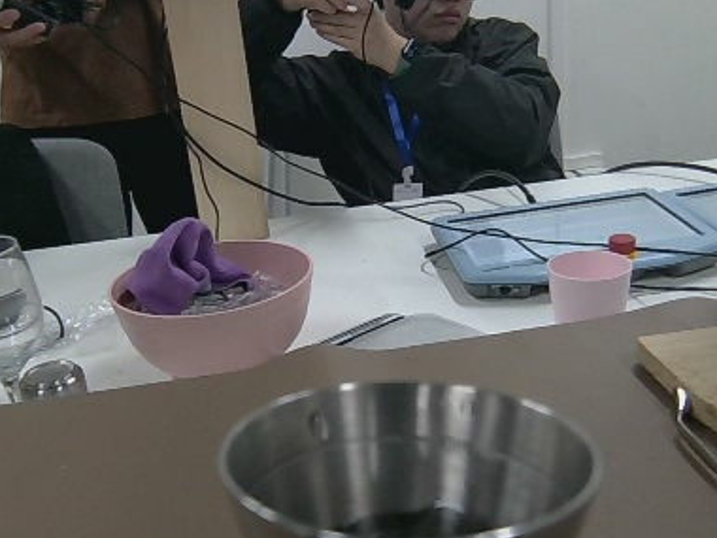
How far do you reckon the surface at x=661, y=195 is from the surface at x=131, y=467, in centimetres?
Straight line: 83.4 centimetres.
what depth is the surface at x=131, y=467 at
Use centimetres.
The depth is 52.7 centimetres.
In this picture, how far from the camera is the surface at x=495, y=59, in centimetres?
154.4 centimetres, roughly.
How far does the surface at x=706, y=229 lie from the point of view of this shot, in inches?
About 40.1 inches from the camera.
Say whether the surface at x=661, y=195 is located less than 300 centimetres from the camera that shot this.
yes
